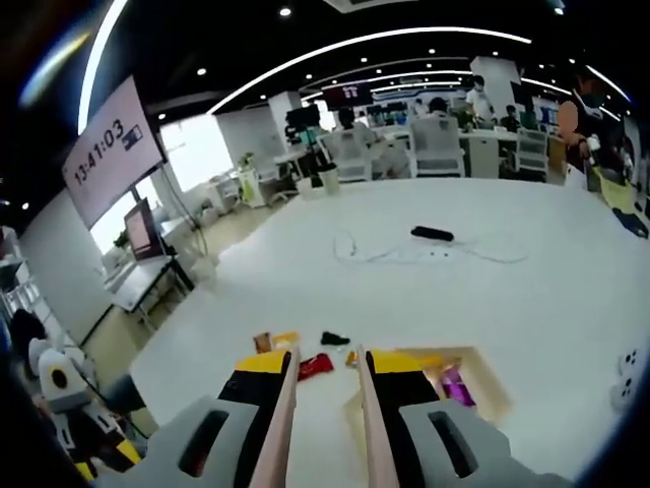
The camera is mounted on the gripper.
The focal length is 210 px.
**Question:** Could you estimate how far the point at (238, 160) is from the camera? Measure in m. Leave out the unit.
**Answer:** 4.83

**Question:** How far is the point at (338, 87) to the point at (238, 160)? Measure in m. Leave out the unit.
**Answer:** 3.69

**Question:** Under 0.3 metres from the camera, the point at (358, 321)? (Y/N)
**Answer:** N.

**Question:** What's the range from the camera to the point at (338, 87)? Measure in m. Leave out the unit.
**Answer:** 2.10

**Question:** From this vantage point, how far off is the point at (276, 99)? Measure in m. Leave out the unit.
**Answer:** 4.84

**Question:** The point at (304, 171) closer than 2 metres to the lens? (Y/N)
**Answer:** N.

